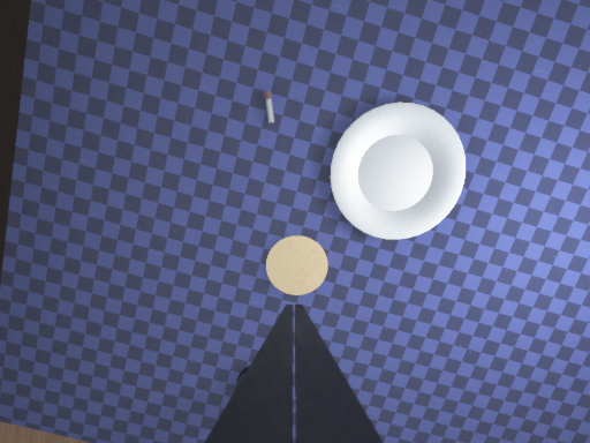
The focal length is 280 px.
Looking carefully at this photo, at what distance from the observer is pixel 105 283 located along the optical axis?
0.48m

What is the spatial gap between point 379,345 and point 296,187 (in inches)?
12.55

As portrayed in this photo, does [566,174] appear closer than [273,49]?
No

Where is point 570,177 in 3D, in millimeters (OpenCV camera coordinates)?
(444, -71, 449)

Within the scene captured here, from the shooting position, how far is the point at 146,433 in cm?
53.4

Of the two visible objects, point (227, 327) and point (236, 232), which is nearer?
point (236, 232)

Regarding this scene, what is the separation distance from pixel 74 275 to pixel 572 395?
3.028ft

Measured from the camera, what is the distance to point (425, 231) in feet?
1.47

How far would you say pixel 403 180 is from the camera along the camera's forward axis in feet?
1.47

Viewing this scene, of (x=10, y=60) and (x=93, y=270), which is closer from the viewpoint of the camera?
(x=93, y=270)

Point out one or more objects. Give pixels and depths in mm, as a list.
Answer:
- coaster [296,264]: 471 mm
- plate [398,171]: 444 mm
- battery [269,106]: 421 mm

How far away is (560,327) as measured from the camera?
495 millimetres

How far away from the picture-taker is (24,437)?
1.41 metres

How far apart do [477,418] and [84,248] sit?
0.77 m

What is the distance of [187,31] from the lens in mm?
413

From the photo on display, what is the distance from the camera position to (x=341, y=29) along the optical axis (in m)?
0.41

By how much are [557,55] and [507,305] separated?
1.313ft

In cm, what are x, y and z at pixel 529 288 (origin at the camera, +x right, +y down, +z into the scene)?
(40.5, 11.6, 48.3)
